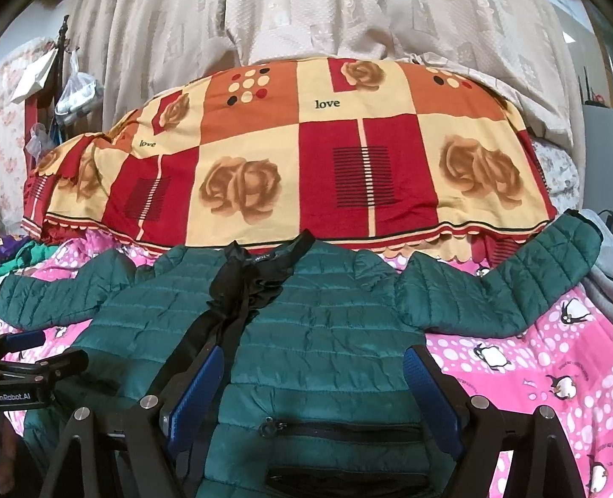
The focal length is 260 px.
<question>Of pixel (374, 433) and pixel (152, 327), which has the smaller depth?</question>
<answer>Pixel (374, 433)</answer>
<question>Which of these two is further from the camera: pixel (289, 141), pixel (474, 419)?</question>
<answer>Pixel (289, 141)</answer>
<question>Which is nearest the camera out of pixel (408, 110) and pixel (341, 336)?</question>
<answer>Pixel (341, 336)</answer>
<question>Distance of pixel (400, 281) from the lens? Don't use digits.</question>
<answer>Thirty-four centimetres</answer>
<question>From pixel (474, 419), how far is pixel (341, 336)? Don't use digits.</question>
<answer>Twenty-one centimetres</answer>
